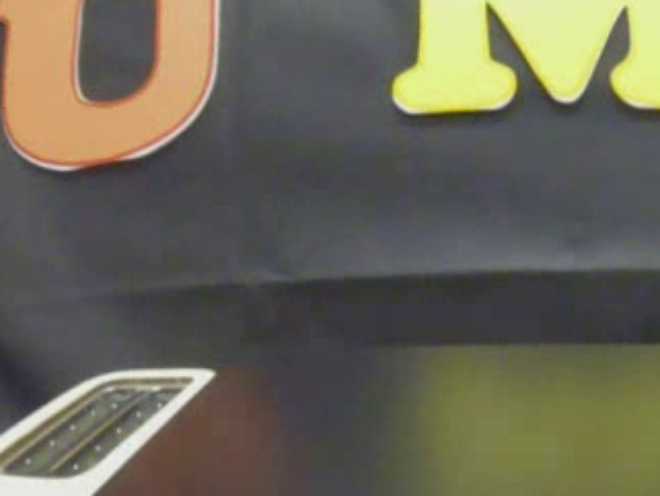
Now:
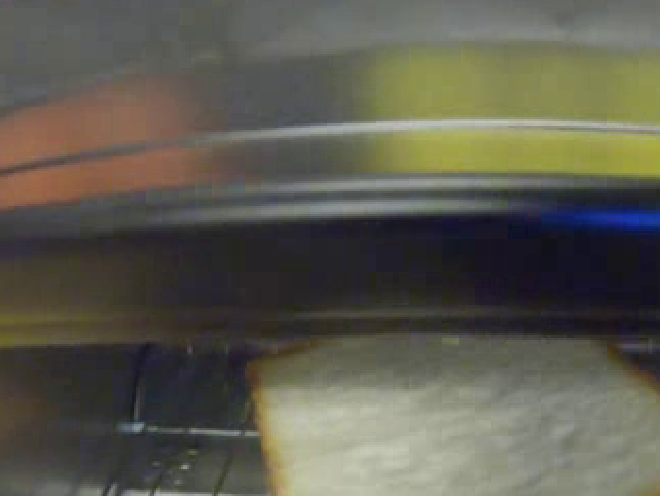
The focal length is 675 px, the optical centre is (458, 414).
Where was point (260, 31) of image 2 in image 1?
[310, 249]
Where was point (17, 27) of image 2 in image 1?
[89, 218]
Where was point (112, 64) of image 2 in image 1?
[177, 268]
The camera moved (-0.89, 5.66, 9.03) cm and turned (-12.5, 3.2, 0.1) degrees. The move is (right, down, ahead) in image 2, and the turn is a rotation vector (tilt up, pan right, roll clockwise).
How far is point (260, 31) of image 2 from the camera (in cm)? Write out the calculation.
In image 1: (310, 249)
Lens distortion: too large to triangulate
Depth: about 44.4 cm
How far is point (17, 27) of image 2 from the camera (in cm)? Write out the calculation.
In image 1: (89, 218)
Lens distortion: too large to triangulate
Depth: about 41.4 cm
